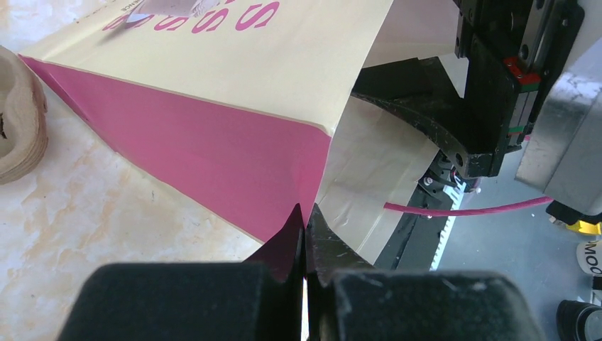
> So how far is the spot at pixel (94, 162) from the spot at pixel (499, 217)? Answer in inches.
That's roughly 24.0in.
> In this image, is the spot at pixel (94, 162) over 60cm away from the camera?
no
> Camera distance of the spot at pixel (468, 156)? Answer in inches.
The spot at pixel (468, 156) sits about 6.1in away.
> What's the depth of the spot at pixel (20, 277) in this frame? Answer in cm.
The depth is 25.2cm.
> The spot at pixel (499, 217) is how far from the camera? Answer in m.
Somewhere near 0.542m.
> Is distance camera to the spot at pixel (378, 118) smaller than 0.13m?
no
